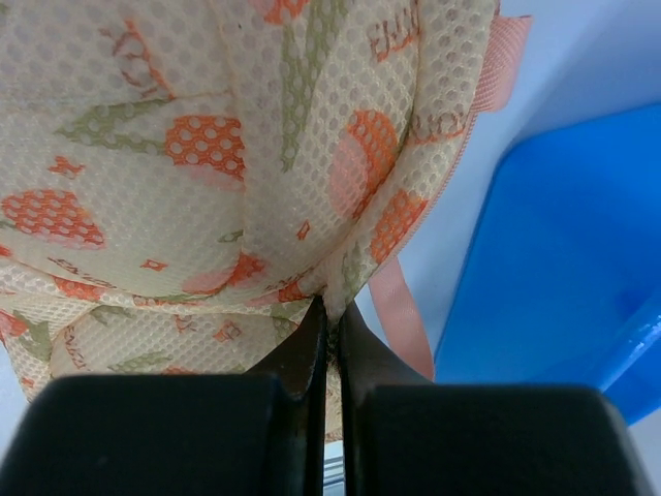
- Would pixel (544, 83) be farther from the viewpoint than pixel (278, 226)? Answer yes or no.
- yes
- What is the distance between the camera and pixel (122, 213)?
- 0.109 m or so.
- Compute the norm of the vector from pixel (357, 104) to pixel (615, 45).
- Just about 0.209 m.
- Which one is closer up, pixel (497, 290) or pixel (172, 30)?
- That would be pixel (172, 30).
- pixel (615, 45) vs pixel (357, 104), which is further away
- Pixel (615, 45), it's more distant.
